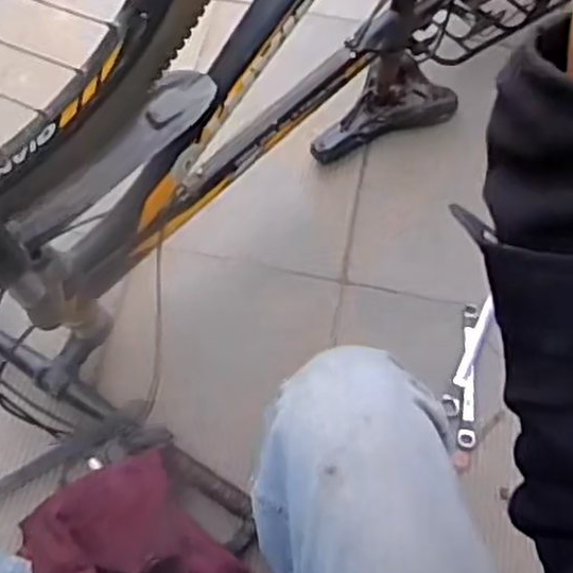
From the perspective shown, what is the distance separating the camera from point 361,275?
110.8 centimetres

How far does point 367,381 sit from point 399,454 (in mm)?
49

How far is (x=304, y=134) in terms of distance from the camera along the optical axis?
116.7 centimetres

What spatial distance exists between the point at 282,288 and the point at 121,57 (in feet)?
1.770

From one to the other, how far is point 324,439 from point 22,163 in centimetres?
32.6

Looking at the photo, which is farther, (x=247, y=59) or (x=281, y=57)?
(x=281, y=57)

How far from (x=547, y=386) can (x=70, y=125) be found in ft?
1.477

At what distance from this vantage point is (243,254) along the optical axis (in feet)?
3.570

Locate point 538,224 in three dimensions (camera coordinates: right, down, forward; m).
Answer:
(0.085, -0.021, 0.263)

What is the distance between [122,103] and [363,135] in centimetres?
58.6

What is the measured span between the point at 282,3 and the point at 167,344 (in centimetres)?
52.0

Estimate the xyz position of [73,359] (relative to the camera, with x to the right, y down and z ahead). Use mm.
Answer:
(-256, 86, 952)

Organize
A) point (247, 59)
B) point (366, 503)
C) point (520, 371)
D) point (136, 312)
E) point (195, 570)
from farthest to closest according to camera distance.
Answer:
point (136, 312) > point (195, 570) > point (247, 59) > point (366, 503) > point (520, 371)

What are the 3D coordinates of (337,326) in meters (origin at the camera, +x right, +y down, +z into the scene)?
(0.072, 0.054, 1.092)

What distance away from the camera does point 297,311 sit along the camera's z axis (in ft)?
3.560

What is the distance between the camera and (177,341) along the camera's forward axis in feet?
3.575

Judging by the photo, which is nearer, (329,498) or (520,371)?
(520,371)

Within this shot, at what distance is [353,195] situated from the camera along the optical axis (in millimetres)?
1164

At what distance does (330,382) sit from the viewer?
50.7cm

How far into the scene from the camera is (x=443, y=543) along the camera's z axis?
0.487m

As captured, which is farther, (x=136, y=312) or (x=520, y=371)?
(x=136, y=312)

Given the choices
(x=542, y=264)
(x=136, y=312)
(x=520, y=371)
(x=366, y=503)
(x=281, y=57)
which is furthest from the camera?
(x=281, y=57)

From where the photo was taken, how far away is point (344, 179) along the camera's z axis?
1176 mm
